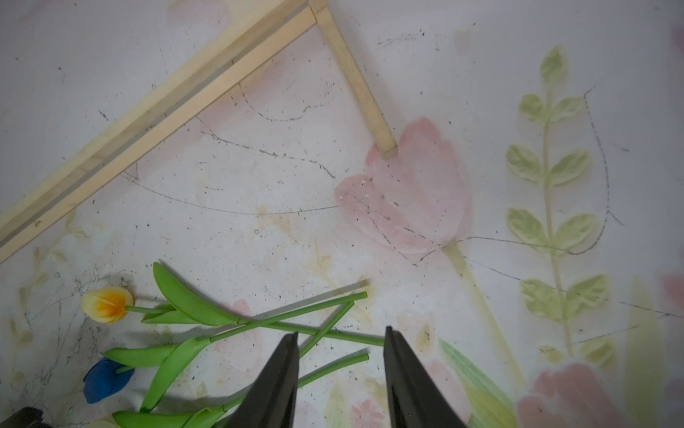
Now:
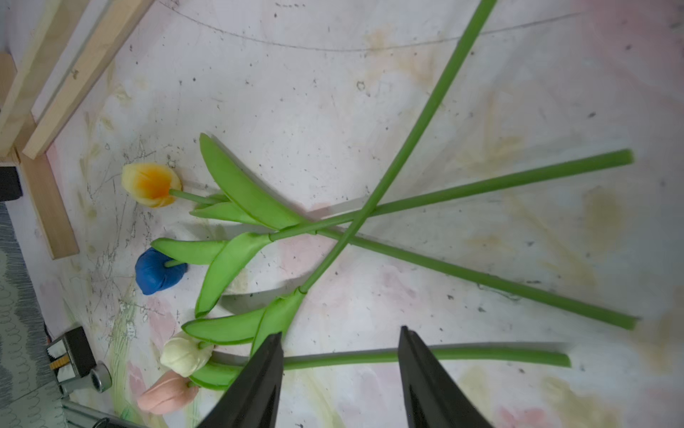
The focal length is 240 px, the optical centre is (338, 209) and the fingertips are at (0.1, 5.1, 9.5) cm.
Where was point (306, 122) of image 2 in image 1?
[227, 251]
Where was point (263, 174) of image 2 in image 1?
[200, 285]
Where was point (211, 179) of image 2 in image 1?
[159, 293]
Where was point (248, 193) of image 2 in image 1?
[189, 301]
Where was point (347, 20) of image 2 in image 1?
[246, 198]
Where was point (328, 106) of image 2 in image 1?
[239, 242]
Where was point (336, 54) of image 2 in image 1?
[242, 215]
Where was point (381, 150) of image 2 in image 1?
[270, 265]
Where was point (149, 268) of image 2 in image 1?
[102, 376]
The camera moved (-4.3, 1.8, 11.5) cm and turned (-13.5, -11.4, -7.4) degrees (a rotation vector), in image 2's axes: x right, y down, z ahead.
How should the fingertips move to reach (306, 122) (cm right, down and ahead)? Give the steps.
Same point in image 1: (227, 251)
Lens distortion: small, but non-square pixels can throw off triangulation
Depth by eye ≈ 14.4 cm
Right of the camera ≈ -1.9 cm
Down from the camera ≈ -4.9 cm
From the fingertips = (right, down, depth) - fingertips = (-1.9, -4.9, 14.4) - (0.1, 5.1, 9.5) = (-2.0, -10.0, 4.9) cm
Between the fingers? no
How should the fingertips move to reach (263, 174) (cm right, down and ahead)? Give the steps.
Same point in image 1: (200, 285)
Lens distortion: small, but non-square pixels can throw off triangulation
Depth by eye ≈ 16.5 cm
Right of the camera = (x - centre x) · depth / focal length = (263 - 338) · 16.5 / 240 = -5.2 cm
Down from the camera = (y - centre y) · depth / focal length = (174 - 209) · 16.5 / 240 = -2.4 cm
From the fingertips = (right, down, depth) - fingertips = (-5.2, -2.4, 16.5) - (0.1, 5.1, 9.5) = (-5.3, -7.5, 7.0) cm
Between the fingers? no
